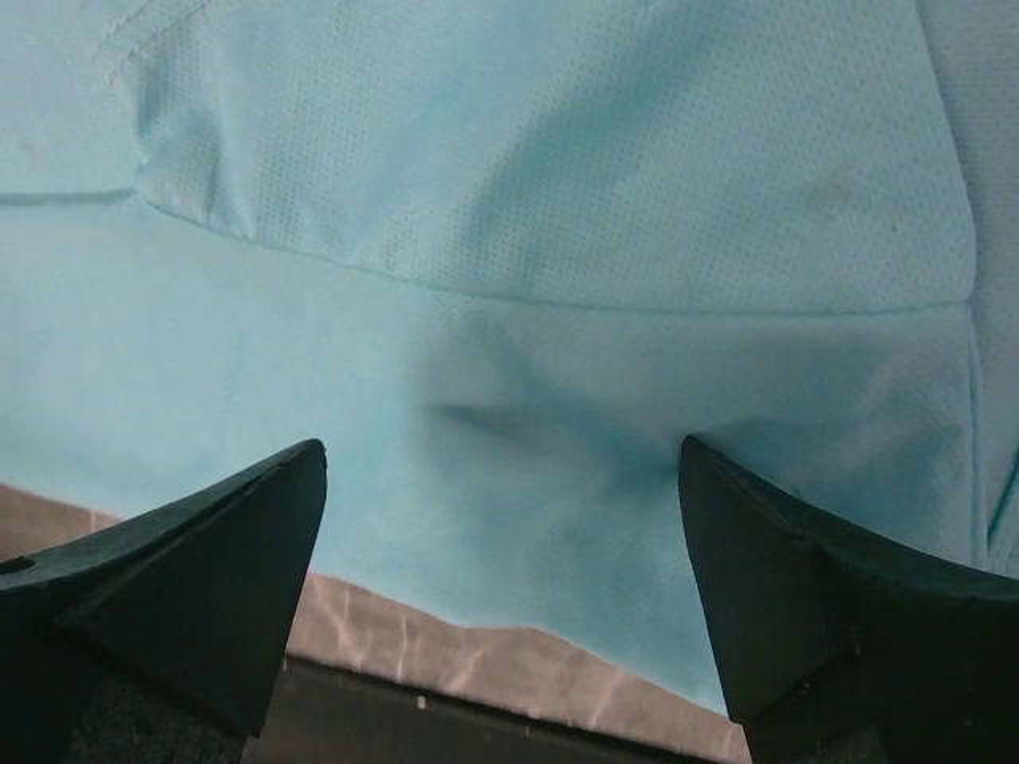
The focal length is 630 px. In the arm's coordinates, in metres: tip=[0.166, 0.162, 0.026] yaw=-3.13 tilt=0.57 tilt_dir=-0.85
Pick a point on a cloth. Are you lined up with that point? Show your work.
Cloth: pixel (511, 245)
Going straight down, the gripper lands at: (522, 429)
Error right in the image ≈ -0.001 m
Error up in the image ≈ 0.047 m
Image right, in the arm's axes = (cos(yaw), sin(yaw)) = (cos(-3.13), sin(-3.13)) = (-1.000, -0.012)
Image up, in the arm's axes = (-sin(yaw), cos(yaw)) = (0.012, -1.000)
Move = error right * image right + error up * image up = -0.001 * (-1.000, -0.012) + 0.047 * (0.012, -1.000) = (0.002, -0.047) m
Goal = tip + move = (0.166, 0.162) + (0.002, -0.047) = (0.168, 0.115) m
Length of the move = sqrt(0.002^2 + (-0.047)^2) = 0.047 m
Lined up (within 0.02 m)? 0.047 >= 0.02, so no
